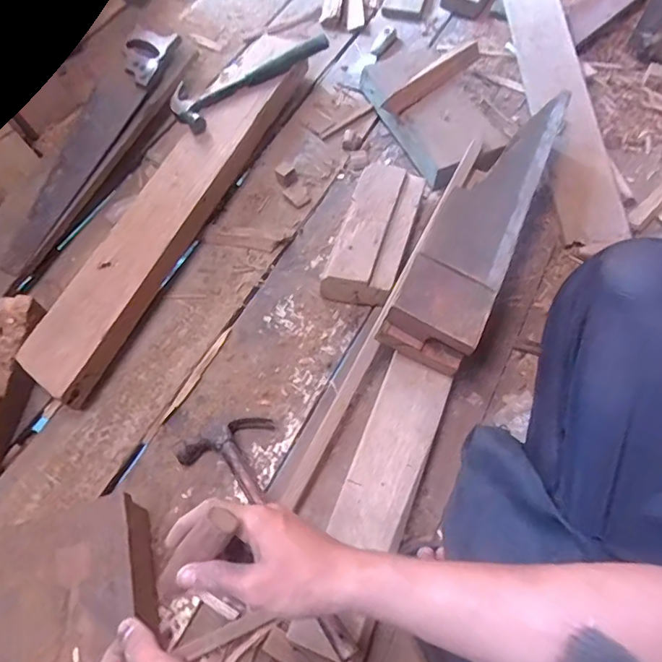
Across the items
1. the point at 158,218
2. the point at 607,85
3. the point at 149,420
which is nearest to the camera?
the point at 149,420

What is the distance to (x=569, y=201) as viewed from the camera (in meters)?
0.871

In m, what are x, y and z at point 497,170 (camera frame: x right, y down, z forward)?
(0.233, -0.224, 0.728)

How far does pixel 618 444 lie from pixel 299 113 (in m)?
0.836

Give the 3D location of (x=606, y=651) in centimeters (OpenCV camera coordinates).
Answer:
(15.8, 18.4, 29.9)

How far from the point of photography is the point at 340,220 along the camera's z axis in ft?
2.851

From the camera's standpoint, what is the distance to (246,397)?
28.75 inches

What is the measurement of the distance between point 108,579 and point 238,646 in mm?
161

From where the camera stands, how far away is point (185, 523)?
418 millimetres

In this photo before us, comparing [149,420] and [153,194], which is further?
[153,194]

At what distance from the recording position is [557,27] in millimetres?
1054

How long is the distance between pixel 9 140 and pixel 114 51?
0.984ft

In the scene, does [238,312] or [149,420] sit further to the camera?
[238,312]

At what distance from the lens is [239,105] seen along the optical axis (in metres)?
0.902

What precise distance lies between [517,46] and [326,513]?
984 millimetres

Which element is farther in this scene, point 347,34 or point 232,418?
point 347,34

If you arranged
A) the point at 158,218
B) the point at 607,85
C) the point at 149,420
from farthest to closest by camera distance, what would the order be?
the point at 607,85
the point at 158,218
the point at 149,420

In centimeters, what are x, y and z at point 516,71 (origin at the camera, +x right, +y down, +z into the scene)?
(36.9, -51.6, 103.7)

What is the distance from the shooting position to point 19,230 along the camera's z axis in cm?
82.0

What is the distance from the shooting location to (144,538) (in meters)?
0.607

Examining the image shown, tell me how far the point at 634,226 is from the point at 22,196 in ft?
3.289

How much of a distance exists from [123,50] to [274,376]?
28.11 inches

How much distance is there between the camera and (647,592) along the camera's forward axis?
0.306 metres
